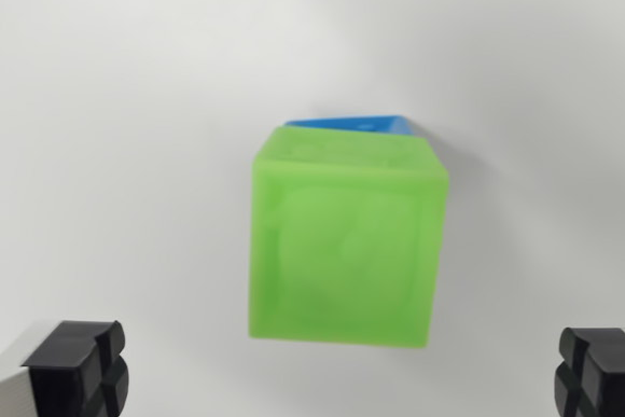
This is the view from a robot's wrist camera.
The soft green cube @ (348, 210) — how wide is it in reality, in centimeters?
Approx. 5.4 cm.
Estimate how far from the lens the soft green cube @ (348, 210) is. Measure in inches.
Approx. 6.1 in.
